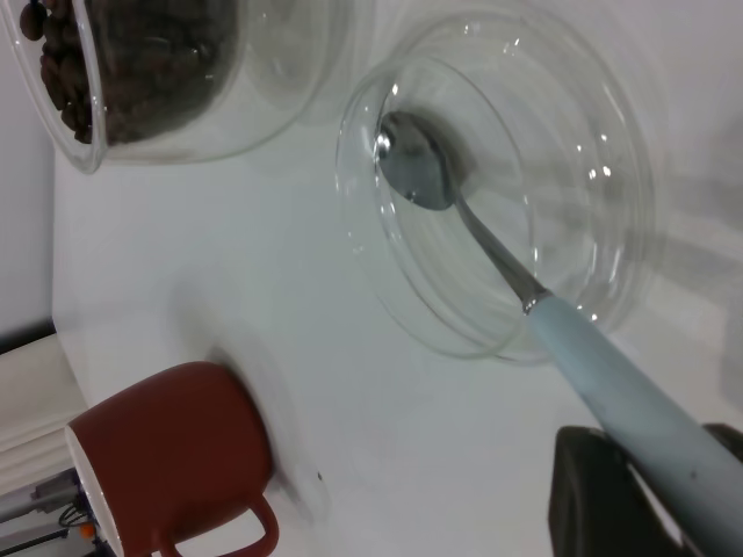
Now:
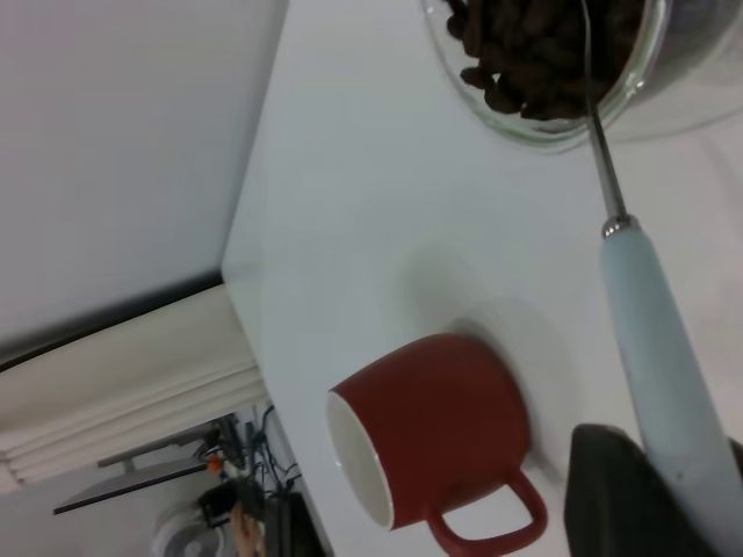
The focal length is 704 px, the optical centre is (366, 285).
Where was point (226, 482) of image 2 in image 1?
[99, 547]
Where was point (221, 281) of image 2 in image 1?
[54, 330]
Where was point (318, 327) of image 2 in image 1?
[125, 370]
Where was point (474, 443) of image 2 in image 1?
[206, 468]
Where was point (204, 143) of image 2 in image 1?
out of view
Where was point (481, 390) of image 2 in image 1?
[217, 415]
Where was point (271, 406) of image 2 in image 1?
hidden
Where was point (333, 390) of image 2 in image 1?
[69, 425]
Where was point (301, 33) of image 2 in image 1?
hidden
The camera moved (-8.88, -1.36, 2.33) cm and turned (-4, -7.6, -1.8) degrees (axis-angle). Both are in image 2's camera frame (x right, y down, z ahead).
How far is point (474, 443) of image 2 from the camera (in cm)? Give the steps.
Match in image 1: (206, 468)
Lens distortion: small
Without the rotation = (206, 468) rotated by (4, 7.6, 1.8) degrees = (299, 410)
Shift in x = 299 - 474 = -175 px
Pixels from centre = 299 - 366 = -67 px
Depth = (focal length * move right - pixels from centre * move ahead) / shift = (704 * (-8.88) - (-67) * 2.33) / (-175) = (-6251.52 - (-156.11)) / (-175) = -6095.41 / (-175) = 34.8 cm
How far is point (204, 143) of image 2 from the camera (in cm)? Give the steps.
Match in image 1: out of view, so can't triangulate
Estimated depth ≈ 62.7 cm
